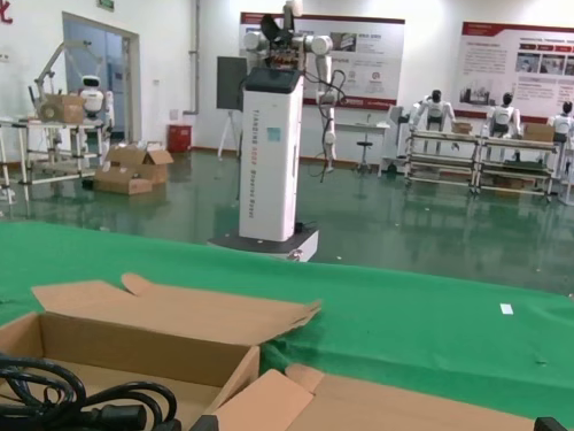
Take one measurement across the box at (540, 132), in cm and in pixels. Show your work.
Physical size ≈ 34.0 cm
Edges: (525, 131), (553, 134)
Size in pixels = √((553 − 525)² + (134 − 131)²) = 28 px
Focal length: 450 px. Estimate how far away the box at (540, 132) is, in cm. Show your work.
Distance from the camera = focal length × physical size ÷ size in pixels = 450 × 34.0 ÷ 28 = 546.4 cm
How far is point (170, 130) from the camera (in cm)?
659.9
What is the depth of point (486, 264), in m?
3.309
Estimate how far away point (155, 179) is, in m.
4.997
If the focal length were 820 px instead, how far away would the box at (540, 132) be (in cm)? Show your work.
Distance from the camera = focal length × physical size ÷ size in pixels = 820 × 34.0 ÷ 28 = 995.7 cm
